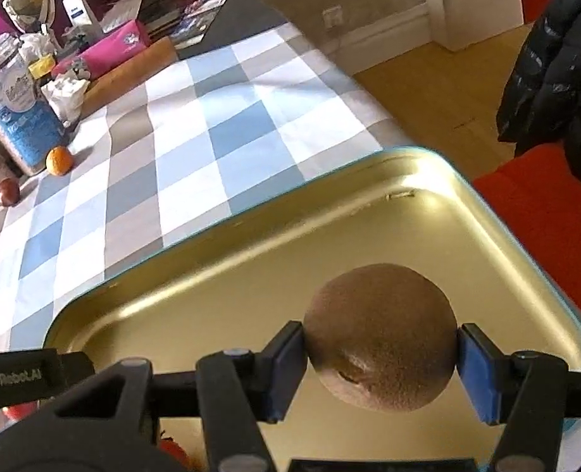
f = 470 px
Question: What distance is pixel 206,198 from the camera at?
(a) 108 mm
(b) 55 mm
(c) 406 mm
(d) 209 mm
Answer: c

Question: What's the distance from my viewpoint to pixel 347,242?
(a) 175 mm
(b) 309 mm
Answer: b

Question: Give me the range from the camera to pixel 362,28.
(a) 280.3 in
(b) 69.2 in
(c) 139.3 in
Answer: b

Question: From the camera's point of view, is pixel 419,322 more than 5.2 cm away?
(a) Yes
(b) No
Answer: a

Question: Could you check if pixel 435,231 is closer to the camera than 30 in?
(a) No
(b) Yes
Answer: b

